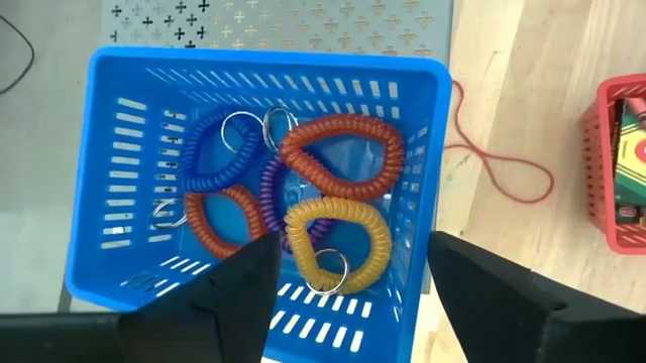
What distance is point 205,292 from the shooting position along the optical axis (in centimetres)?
6.5

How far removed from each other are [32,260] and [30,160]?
0.424 feet

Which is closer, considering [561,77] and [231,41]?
[561,77]

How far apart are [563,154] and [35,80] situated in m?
0.59

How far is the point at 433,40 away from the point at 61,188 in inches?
18.07

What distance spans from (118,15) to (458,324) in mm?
457

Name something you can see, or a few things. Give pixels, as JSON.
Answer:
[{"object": "red-orange coil", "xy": [343, 151]}, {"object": "purple coil", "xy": [270, 192]}, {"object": "yellow coil", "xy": [338, 242]}, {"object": "blue slotted plastic basket", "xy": [120, 172]}, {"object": "blue coil", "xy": [207, 151]}]

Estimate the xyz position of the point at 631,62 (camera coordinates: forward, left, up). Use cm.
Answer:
(24.5, -23.1, 9.3)

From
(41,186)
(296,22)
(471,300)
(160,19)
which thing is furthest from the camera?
(41,186)

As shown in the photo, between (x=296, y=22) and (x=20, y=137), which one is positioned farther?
(x=20, y=137)

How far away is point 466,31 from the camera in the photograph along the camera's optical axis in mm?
274

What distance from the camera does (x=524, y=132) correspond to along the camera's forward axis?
265mm

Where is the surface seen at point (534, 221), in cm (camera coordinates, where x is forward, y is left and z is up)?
(26.4, -17.0, -3.0)

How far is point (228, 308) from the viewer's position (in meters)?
0.06

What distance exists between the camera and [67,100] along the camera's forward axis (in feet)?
1.30

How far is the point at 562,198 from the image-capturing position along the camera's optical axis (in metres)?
0.26

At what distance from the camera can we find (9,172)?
425 mm

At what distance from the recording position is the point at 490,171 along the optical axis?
272 mm
